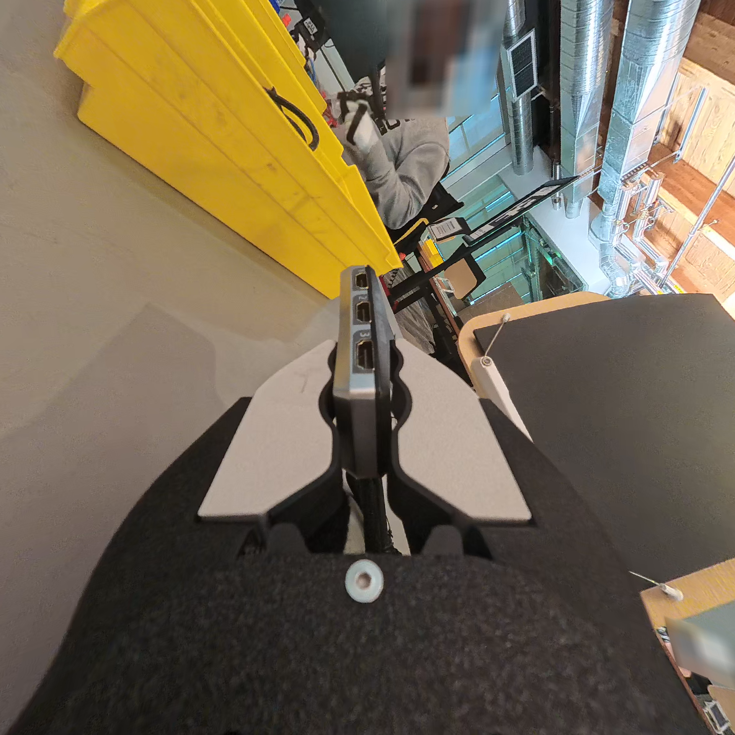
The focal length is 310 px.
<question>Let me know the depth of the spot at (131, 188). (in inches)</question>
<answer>approximately 8.0 in</answer>
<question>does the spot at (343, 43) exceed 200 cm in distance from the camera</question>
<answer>yes</answer>
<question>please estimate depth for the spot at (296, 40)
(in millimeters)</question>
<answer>approximately 975 mm</answer>
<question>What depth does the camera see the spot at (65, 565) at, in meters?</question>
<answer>approximately 0.101 m</answer>
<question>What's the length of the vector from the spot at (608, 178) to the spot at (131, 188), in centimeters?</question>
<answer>approximately 504.6 cm</answer>
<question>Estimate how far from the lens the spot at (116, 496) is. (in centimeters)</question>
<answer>approximately 12.1 cm</answer>
